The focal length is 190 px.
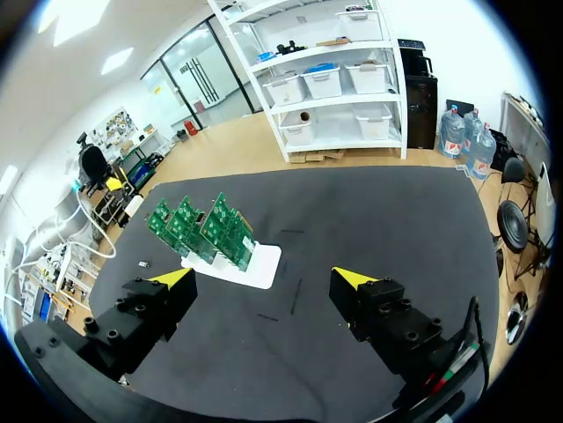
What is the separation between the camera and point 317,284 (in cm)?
25.5

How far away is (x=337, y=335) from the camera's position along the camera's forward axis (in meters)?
0.19

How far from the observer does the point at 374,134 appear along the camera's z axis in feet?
4.13

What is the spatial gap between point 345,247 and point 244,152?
228.8cm

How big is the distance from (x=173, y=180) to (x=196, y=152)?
0.76m

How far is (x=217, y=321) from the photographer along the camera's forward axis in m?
0.26

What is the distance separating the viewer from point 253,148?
2347 mm

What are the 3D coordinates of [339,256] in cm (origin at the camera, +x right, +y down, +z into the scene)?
(11.0, 8.0, 27.2)

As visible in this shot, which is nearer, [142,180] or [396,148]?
[396,148]

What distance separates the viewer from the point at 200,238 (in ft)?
0.96

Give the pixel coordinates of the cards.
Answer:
(203, 231)

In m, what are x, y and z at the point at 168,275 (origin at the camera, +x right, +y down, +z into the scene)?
(-0.055, 0.038, 0.085)

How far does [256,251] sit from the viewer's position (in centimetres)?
33.3

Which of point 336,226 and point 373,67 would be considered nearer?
point 336,226

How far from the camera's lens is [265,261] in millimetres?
313

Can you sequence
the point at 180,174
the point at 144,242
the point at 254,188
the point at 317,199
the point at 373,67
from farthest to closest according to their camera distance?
the point at 180,174
the point at 373,67
the point at 144,242
the point at 254,188
the point at 317,199

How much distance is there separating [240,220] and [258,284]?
110mm

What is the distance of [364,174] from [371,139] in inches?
48.71
